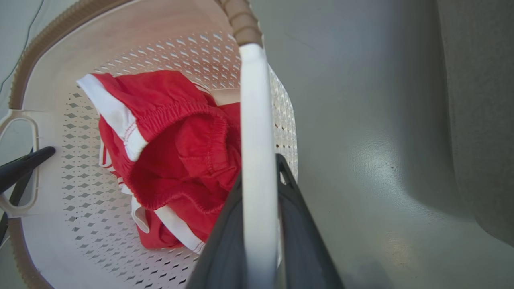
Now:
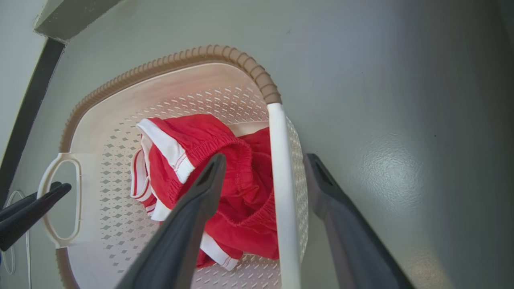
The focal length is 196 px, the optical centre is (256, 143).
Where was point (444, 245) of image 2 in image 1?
[423, 127]
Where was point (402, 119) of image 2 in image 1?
[400, 41]
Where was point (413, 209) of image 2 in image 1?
[403, 103]
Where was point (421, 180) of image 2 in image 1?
[410, 83]
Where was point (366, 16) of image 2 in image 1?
out of view
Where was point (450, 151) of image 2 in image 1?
[432, 63]
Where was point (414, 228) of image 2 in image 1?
[402, 117]
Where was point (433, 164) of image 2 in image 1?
[419, 72]
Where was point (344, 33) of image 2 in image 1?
out of view
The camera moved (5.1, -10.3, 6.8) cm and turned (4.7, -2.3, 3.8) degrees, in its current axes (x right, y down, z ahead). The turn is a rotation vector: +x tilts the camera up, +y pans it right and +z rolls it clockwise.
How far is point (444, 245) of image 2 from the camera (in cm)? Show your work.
Same point in image 1: (423, 127)
Lens distortion: too large to triangulate
Depth by eye ≈ 15.8 cm
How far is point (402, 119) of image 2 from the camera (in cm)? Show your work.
Same point in image 1: (400, 41)
Lens distortion: too large to triangulate
Depth by eye ≈ 18.2 cm
